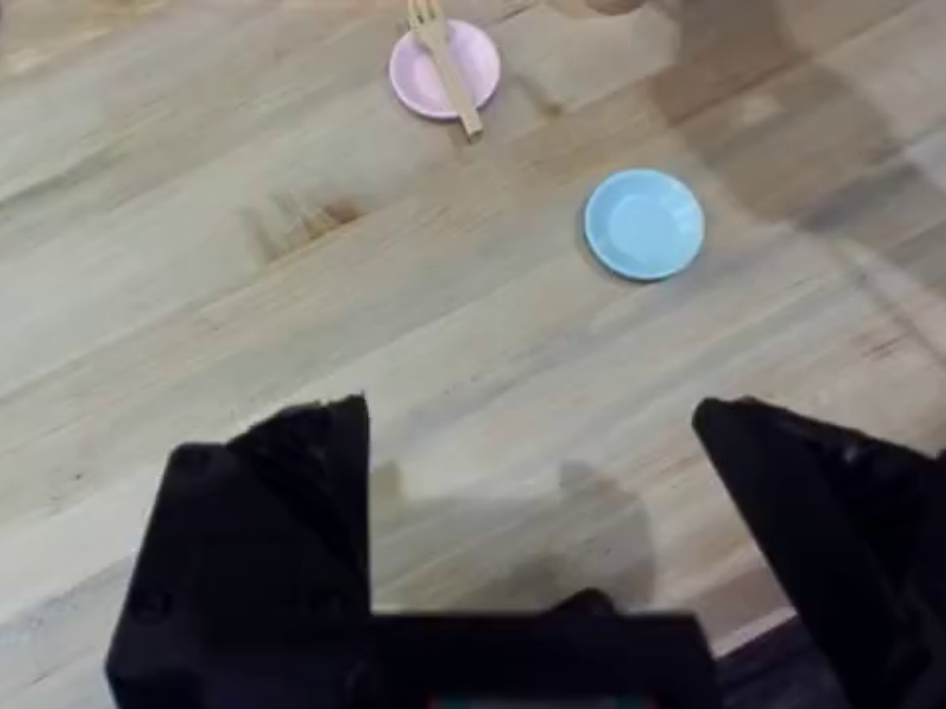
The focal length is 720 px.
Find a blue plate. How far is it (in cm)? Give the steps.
Position in the image: (641, 215)
Endpoints: (603, 183), (686, 266)
Apparent span = √((686 - 603)² + (266 - 183)²) = 117 px
Physical span ≈ 7.9 cm
Depth = focal length · physical span / apparent span = 720 · 7.9 / 117 = 48.6 cm
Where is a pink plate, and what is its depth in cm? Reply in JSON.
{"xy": [412, 71], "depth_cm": 52.4}
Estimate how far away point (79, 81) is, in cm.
54.1
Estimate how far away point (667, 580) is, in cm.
44.5
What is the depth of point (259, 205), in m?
0.51
